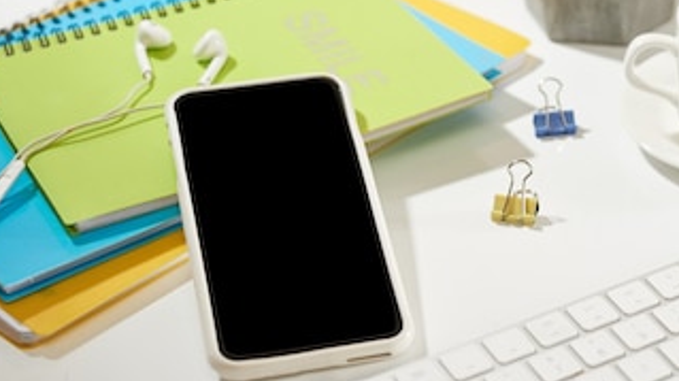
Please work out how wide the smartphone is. 8.2cm
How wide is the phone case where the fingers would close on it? 8.1cm
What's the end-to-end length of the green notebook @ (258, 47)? 20.6cm
